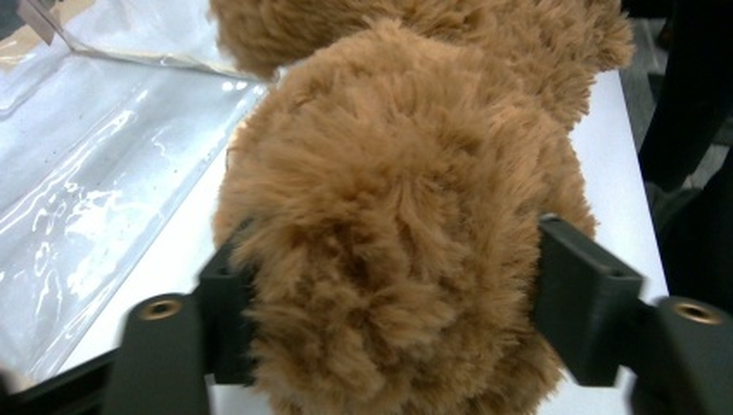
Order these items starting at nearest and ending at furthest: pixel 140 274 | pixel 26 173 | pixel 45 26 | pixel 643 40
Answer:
pixel 140 274, pixel 26 173, pixel 45 26, pixel 643 40

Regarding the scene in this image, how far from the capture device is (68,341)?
185mm

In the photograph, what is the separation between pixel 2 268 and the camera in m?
0.210

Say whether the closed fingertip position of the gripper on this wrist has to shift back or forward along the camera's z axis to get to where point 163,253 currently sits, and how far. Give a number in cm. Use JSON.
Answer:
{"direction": "forward", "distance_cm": 9.7}

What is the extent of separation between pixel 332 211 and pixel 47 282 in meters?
0.218

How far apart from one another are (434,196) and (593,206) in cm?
17.9

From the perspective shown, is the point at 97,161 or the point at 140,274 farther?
the point at 97,161

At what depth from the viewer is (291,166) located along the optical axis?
75mm

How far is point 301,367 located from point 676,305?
0.222 ft

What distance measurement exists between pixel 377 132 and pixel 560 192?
0.054 meters

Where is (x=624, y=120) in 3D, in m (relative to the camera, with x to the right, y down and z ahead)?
(0.174, -0.059, 0.251)

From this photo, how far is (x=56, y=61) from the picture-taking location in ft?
1.062

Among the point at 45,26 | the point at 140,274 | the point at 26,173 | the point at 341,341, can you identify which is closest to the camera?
the point at 341,341

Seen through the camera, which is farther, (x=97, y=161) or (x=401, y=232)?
(x=97, y=161)

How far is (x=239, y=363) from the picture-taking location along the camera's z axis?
0.234 ft

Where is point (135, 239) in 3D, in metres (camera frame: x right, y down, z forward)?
(-0.134, 0.018, 0.216)

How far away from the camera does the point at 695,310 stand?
0.209ft

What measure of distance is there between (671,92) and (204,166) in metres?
0.459

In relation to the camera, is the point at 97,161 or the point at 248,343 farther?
the point at 97,161

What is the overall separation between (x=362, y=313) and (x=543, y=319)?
1.59 inches

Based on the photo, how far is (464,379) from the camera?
0.262ft

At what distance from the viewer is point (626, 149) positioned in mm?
235

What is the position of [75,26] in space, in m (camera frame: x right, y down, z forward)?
(-0.276, -0.171, 0.352)

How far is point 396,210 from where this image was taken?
0.239 ft

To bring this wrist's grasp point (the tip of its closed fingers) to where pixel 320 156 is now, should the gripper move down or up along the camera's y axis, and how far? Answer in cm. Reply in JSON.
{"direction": "up", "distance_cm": 1.8}

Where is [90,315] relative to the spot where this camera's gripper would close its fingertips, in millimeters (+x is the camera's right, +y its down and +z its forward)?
(-152, 48, 78)

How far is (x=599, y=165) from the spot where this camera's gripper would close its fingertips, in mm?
180
